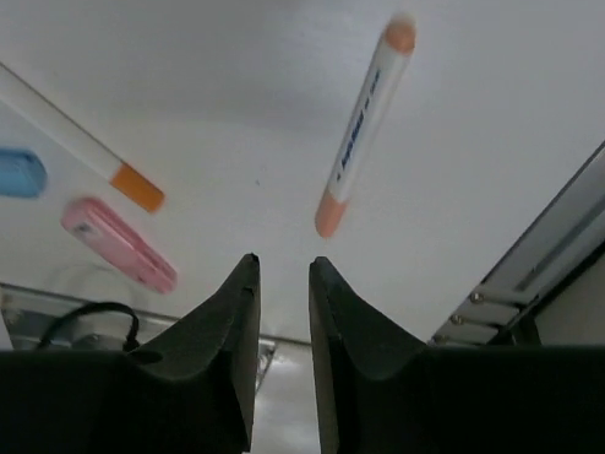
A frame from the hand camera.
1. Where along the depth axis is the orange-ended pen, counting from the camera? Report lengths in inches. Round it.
9 inches
